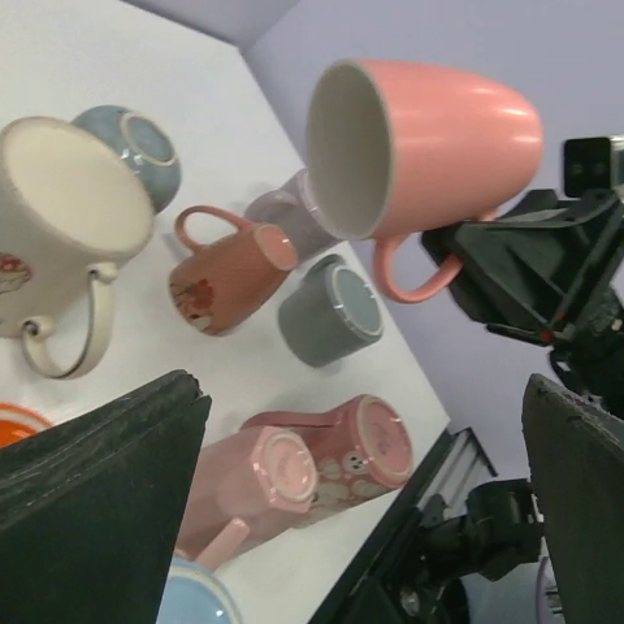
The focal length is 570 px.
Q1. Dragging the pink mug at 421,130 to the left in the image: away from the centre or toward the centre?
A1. Toward the centre

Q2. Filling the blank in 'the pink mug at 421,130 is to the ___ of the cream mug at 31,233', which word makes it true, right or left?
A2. Right

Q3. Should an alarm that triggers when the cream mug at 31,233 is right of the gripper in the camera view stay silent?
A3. Yes

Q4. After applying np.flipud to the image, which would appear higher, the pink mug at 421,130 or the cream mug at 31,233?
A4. The cream mug

